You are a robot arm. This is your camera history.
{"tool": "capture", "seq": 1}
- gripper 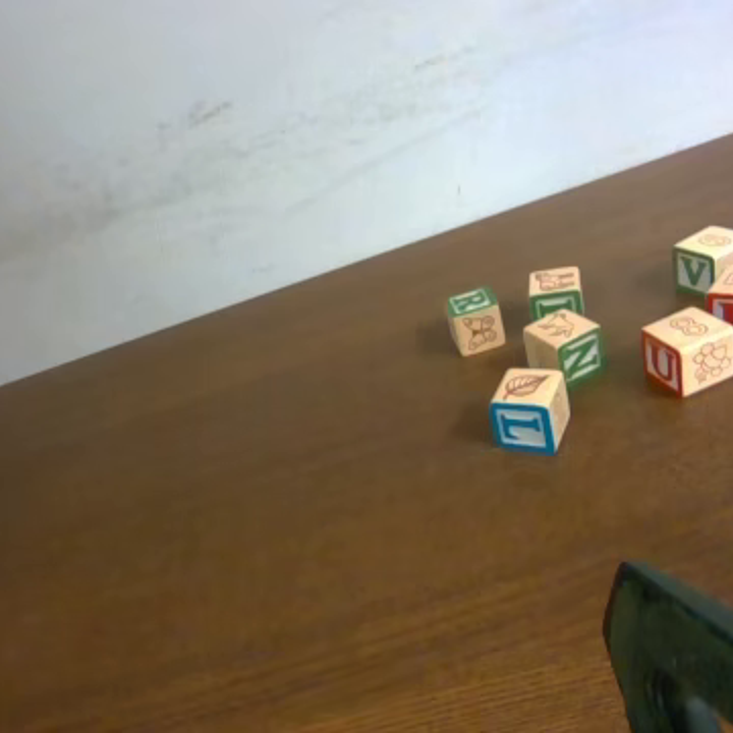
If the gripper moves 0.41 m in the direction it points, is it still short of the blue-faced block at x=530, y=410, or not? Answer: no
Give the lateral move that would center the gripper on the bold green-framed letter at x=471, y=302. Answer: That's 0.119 m to the right.
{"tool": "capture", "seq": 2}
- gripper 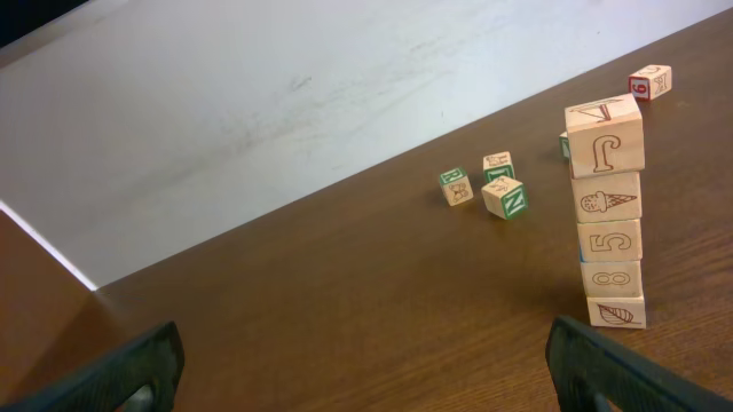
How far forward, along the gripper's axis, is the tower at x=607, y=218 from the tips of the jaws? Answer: That'd be 0.109 m.
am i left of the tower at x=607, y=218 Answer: yes
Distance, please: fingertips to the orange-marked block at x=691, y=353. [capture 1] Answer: roughly 0.307 m
